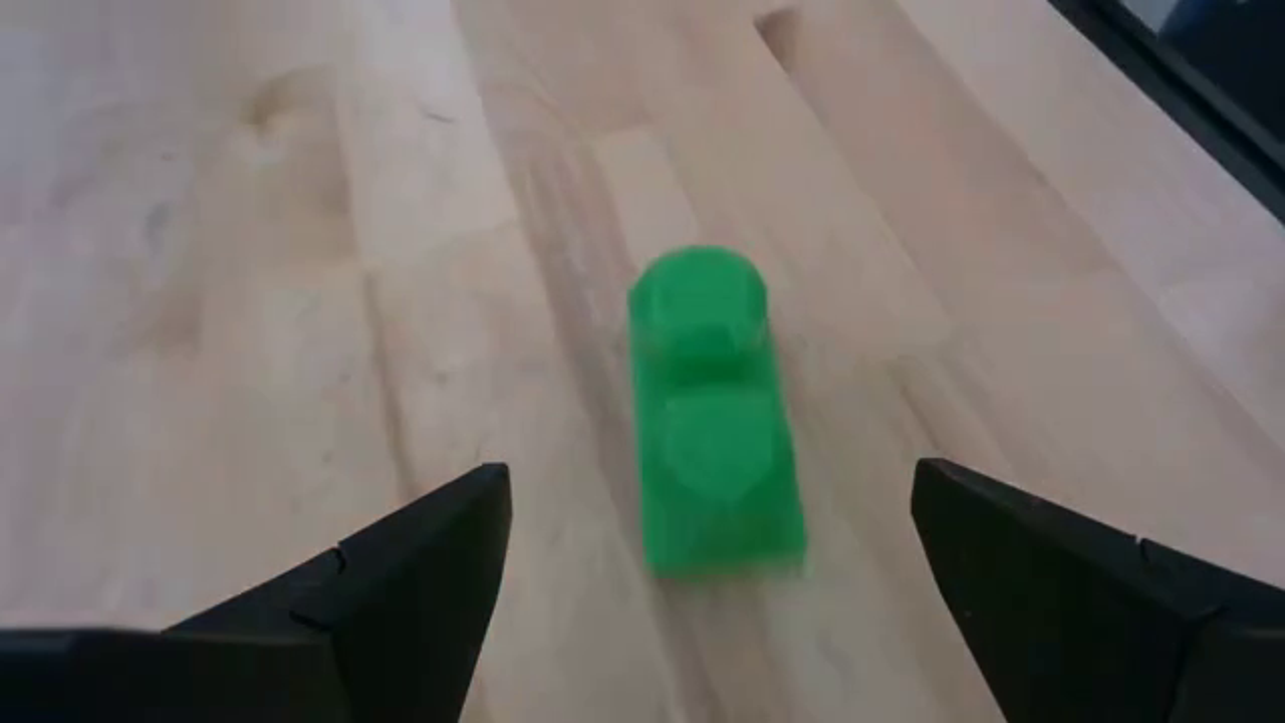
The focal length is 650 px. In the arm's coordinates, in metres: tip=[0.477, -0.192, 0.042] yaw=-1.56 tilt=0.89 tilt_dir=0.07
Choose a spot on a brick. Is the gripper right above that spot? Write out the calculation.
Brick: pixel (707, 430)
Going straight down, the gripper lands at: (707, 503)
Error right in the picture ≈ 0.000 m
Error up in the picture ≈ 0.014 m
Picture right, in the arm's axes = (cos(yaw), sin(yaw)) = (cos(-1.56), sin(-1.56)) = (0.011, -1.000)
Picture up, in the arm's axes = (-sin(yaw), cos(yaw)) = (1.000, 0.011)
Move = error right · picture right + error up · picture up = 0.000 · (0.011, -1.000) + 0.014 · (1.000, 0.011) = (0.014, 0.000) m
Goal = tip + move = (0.477, -0.192) + (0.014, 0.000) = (0.491, -0.192) m
Length of the move = √(0.014² + 0.000²) = 0.014 m
Lined up (within 0.02 m)? 0.014 < 0.02, so yes
